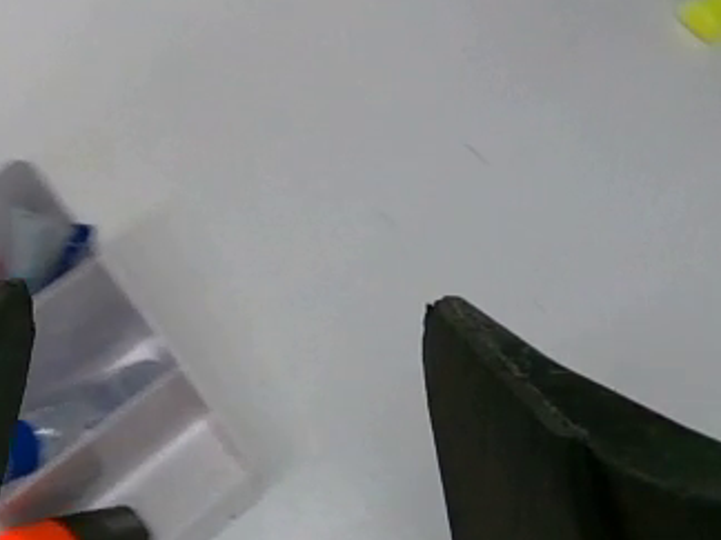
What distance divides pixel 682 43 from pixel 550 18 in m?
0.076

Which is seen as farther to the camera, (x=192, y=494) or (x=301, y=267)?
(x=301, y=267)

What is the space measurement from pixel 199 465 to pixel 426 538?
0.111 m

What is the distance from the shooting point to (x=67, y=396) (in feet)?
1.183

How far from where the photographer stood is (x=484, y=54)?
51.7 cm

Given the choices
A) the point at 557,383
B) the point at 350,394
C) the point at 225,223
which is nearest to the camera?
the point at 557,383

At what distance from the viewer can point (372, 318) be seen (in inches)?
17.85

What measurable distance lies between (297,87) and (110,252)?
14.4 cm

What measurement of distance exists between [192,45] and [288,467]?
0.253m

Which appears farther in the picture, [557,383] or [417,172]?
[417,172]

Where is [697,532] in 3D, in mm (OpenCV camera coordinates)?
(21, 17, 60)

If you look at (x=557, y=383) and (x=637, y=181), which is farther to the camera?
(x=637, y=181)

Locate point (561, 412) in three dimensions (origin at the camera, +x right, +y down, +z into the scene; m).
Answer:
(0.021, 0.015, 0.095)

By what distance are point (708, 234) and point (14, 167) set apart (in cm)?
35.2

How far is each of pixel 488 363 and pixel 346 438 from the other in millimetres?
327

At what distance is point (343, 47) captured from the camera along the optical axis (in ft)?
1.686

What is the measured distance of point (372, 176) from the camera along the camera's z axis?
48.3 cm

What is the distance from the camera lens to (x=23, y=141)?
48.1cm

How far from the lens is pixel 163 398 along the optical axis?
0.361 m

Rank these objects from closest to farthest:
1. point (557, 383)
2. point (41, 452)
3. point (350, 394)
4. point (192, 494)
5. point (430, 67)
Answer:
point (557, 383)
point (41, 452)
point (192, 494)
point (350, 394)
point (430, 67)

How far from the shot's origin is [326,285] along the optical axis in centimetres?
45.9

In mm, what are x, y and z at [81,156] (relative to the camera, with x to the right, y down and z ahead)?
(-158, -64, 479)

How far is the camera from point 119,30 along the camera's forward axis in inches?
20.13
